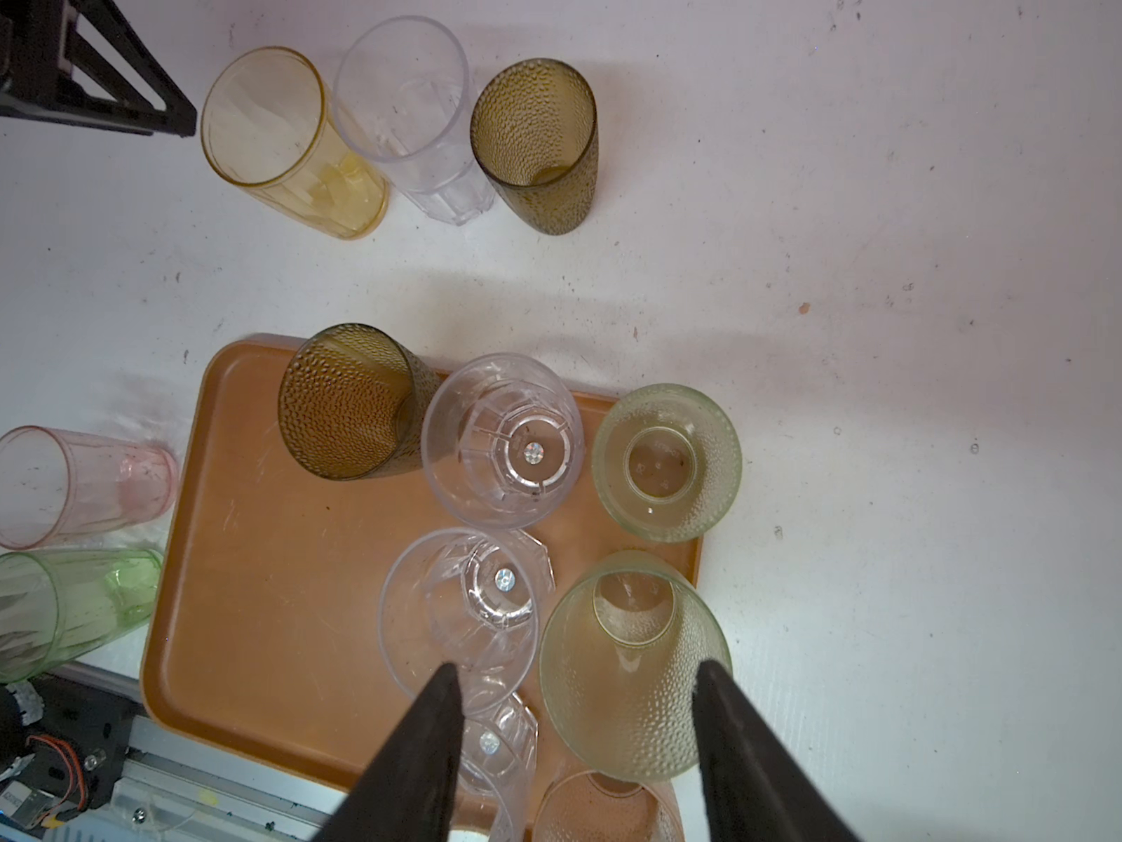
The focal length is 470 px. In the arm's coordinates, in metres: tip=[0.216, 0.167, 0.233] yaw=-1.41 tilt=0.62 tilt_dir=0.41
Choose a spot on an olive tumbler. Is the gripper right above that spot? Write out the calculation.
Olive tumbler: at (534, 118)
Going straight down, the gripper lands at: (609, 583)
Offset right in the picture ≈ -0.049 m
Offset up in the picture ≈ 0.258 m
Picture right, in the arm's axes = (cos(yaw), sin(yaw)) = (cos(-1.41), sin(-1.41)) = (0.160, -0.987)
Picture up, in the arm's axes = (-sin(yaw), cos(yaw)) = (0.987, 0.160)
Move = offset right × picture right + offset up × picture up = -0.049 × (0.160, -0.987) + 0.258 × (0.987, 0.160) = (0.247, 0.090) m
Target = tip + move = (0.216, 0.167) + (0.247, 0.090) = (0.463, 0.257) m
Distance to move = √(0.247² + 0.090²) = 0.263 m
Lined up (within 0.02 m)? 0.263 ≥ 0.02, so no
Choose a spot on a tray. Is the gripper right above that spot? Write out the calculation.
Tray: at (267, 676)
Going straight down, the gripper lands at: (609, 583)
Offset right in the picture ≈ -0.255 m
Offset up in the picture ≈ -0.087 m
Picture right, in the arm's axes = (cos(yaw), sin(yaw)) = (cos(-1.41), sin(-1.41)) = (0.160, -0.987)
Picture up, in the arm's axes = (-sin(yaw), cos(yaw)) = (0.987, 0.160)
Move = offset right × picture right + offset up × picture up = -0.255 × (0.160, -0.987) + (-0.087) × (0.987, 0.160) = (-0.127, 0.238) m
Target = tip + move = (0.216, 0.167) + (-0.127, 0.238) = (0.089, 0.405) m
Distance to move = √((-0.127)² + 0.238²) = 0.270 m
Lined up (within 0.02 m)? 0.270 ≥ 0.02, so no
